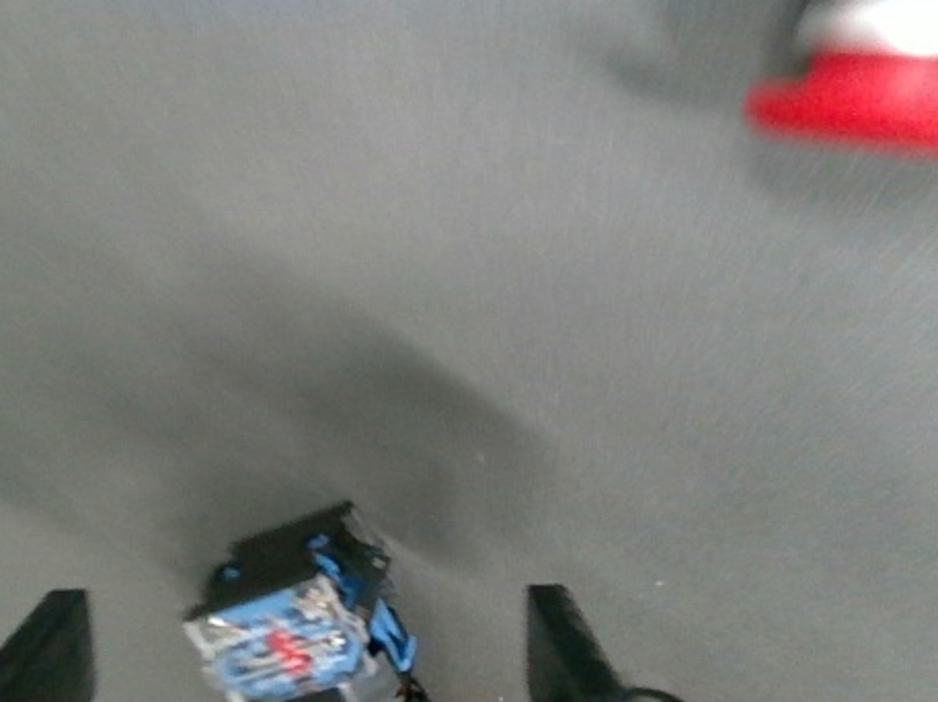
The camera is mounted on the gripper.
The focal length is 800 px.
| range to the red-capped button seen at (298, 637) from gripper tips | 0.5 inches |
